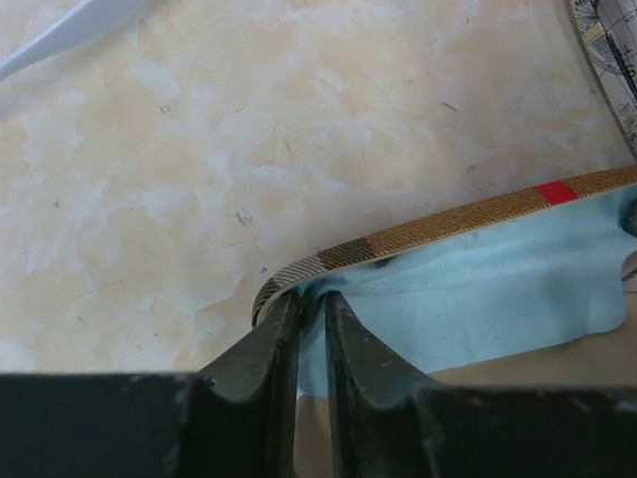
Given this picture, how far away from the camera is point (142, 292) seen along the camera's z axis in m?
0.18

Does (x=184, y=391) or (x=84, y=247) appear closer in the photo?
(x=184, y=391)

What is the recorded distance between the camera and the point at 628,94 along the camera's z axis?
180 mm

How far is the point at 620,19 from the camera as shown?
173 mm

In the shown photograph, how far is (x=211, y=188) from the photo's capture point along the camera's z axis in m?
0.19

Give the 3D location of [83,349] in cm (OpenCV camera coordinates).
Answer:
(-9.9, 4.6, 17.7)

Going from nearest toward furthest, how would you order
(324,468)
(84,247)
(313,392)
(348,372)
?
(348,372), (324,468), (313,392), (84,247)

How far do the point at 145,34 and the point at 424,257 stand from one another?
6.39 inches

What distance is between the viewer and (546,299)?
163 millimetres

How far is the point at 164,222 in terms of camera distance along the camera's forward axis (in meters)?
0.19

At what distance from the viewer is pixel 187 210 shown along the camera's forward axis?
18.7cm

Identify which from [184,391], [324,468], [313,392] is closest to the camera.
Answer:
[184,391]

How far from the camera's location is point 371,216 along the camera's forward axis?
189 millimetres

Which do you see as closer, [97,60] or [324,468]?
[324,468]

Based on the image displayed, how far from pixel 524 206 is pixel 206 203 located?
12.5 cm

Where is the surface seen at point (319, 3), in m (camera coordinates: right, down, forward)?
(0.000, -0.110, 0.203)

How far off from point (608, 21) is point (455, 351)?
5.82 inches

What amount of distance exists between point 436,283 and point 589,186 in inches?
2.29

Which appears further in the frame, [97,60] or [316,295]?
[97,60]

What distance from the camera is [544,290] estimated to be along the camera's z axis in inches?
6.38

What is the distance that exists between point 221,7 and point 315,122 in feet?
0.24

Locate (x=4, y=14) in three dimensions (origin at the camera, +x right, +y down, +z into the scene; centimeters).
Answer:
(-14.7, -10.5, 19.9)

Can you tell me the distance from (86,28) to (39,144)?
55mm
